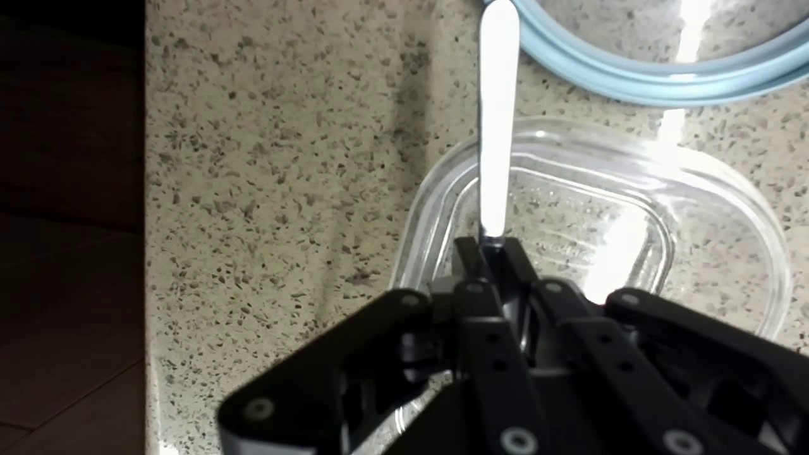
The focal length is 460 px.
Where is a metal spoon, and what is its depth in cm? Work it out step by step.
Position in the image: (495, 133)
Edge pixels: (478, 123), (512, 123)
Size in pixels = 512 - 478 = 34 px
Actual size ≈ 1.1 cm
Depth = focal length · actual size / size in pixels = 460 · 1.1 / 34 = 14.9 cm
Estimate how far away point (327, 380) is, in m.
0.093
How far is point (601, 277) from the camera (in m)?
0.215
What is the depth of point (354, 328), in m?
0.111
